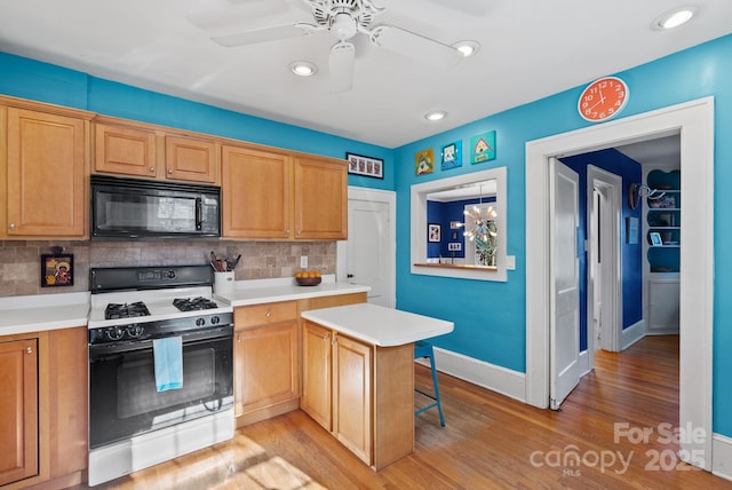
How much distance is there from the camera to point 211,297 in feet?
9.55

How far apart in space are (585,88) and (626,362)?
315 centimetres

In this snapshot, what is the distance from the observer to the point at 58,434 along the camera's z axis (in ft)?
6.43

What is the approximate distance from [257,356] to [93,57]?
2298 millimetres

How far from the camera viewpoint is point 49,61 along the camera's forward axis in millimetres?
2305

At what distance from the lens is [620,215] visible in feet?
14.3

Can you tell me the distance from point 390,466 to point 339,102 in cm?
275

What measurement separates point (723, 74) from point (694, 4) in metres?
0.56

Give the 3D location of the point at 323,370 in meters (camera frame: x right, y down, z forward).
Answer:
(-0.31, 0.90, 2.51)

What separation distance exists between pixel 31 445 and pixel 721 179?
4151 mm

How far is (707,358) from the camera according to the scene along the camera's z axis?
206cm

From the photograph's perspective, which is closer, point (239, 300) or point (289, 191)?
point (239, 300)

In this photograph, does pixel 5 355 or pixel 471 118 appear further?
pixel 471 118

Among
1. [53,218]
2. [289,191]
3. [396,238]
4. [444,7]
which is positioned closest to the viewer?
[444,7]

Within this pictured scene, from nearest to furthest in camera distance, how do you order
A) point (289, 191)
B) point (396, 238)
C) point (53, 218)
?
point (53, 218) < point (289, 191) < point (396, 238)

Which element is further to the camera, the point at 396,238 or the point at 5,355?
the point at 396,238

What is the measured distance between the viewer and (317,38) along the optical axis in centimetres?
207

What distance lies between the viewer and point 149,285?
2.67 metres

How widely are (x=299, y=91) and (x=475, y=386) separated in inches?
121

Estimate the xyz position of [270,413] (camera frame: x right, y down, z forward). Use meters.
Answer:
(-0.75, 1.33, 2.74)

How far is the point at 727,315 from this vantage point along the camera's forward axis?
2027 millimetres

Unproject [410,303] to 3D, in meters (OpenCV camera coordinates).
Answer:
(0.53, 0.71, 4.23)

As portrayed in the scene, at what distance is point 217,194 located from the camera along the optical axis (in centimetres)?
275
